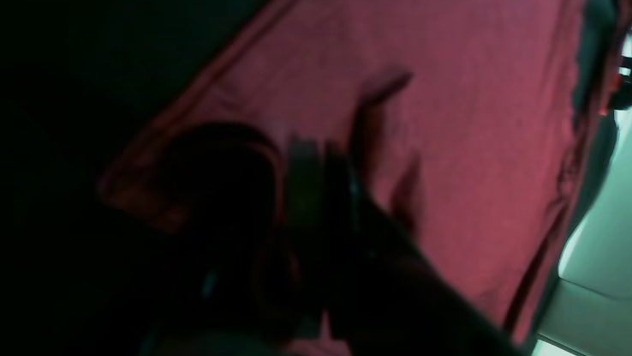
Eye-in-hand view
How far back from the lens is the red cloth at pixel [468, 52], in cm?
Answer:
Its depth is about 30.4 cm.
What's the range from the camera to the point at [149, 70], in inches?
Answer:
Looks like 5.7 in.
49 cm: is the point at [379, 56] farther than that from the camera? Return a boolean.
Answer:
False
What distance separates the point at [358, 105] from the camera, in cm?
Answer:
23.0 cm, roughly.
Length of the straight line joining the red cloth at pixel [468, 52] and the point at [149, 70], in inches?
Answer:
Estimated: 8.8 in.
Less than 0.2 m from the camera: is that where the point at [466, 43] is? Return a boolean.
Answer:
False
